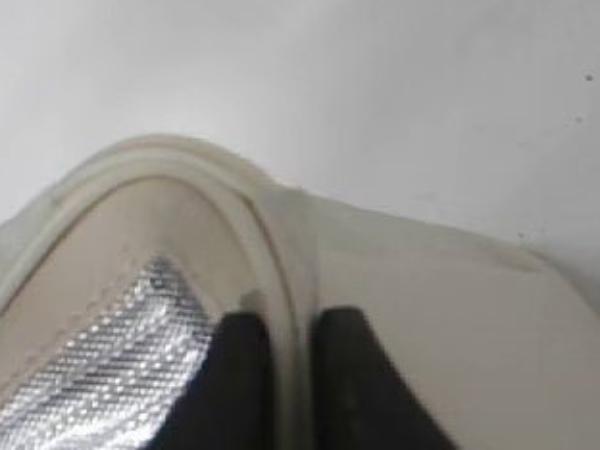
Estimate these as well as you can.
Q: distance between the spot at pixel (514,143) and the spot at pixel (279,439), in mm?
159
Please tell me the depth of the spot at pixel (514,143) as seen from the camera. Answer in mm.
241
I need to know: is the spot at pixel (535,16) nearer the camera than the spot at pixel (325,327) is?
no
Which one's further back, the spot at pixel (483,72) or the spot at pixel (279,439)?
spot at pixel (483,72)
Hey, which is nearer the camera, the spot at pixel (339,318) or the spot at pixel (504,37)?
spot at pixel (339,318)
How distant is the spot at pixel (483,72) from the spot at pixel (339,318), in mm?
153
